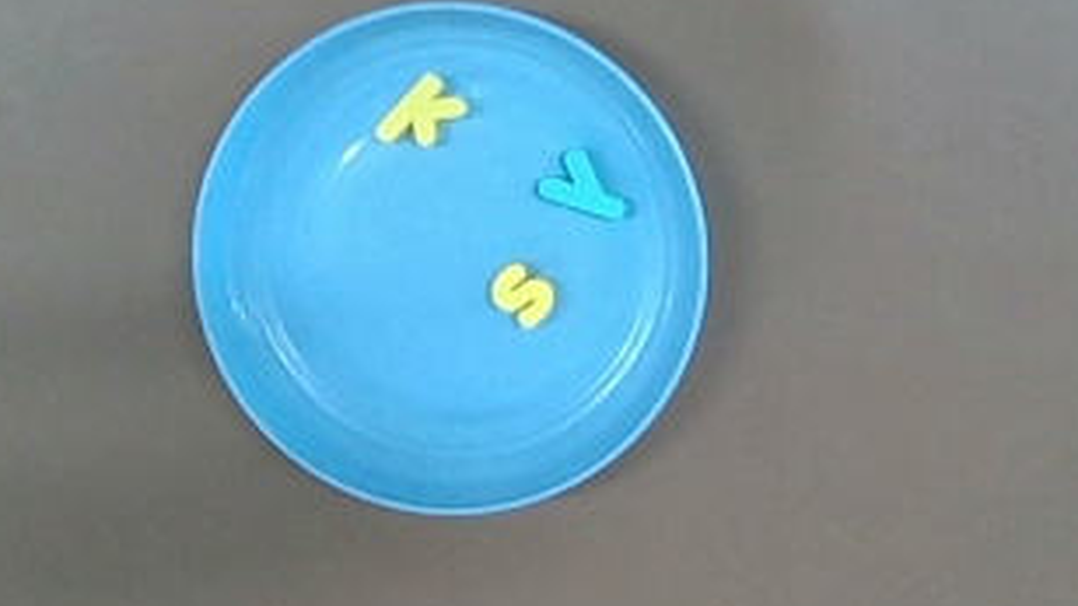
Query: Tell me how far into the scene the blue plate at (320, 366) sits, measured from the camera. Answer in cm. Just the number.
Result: 54.0
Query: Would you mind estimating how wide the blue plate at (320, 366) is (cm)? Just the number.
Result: 19.8
